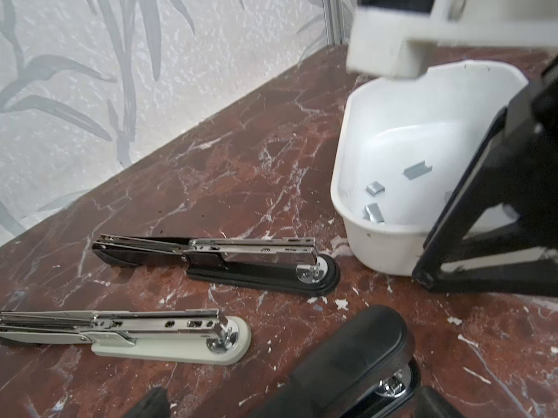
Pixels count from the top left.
Input: In the photo, does the stapler located at 239,257 appear to the left of the hand? True or false?
Output: True
Input: Let me know the depth of the stapler located at 239,257. In cm, please.
Output: 25.8cm
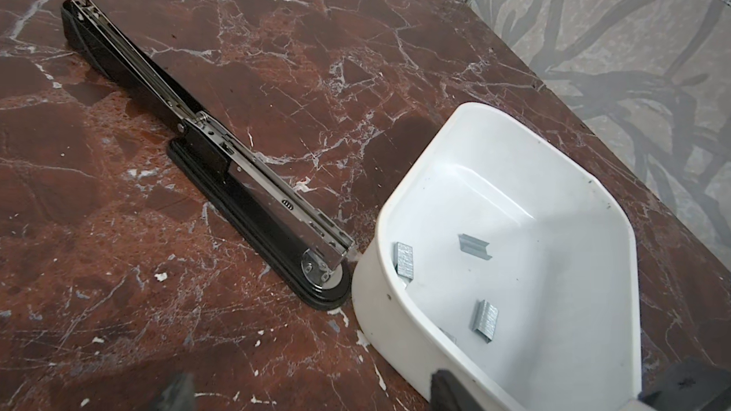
Input: In the photo, does the long black stapler located at 287,229 appear to the left of the hand? True or false?
Output: True
Input: Let me know the depth of the long black stapler located at 287,229. In cm, please.
Output: 25.0cm
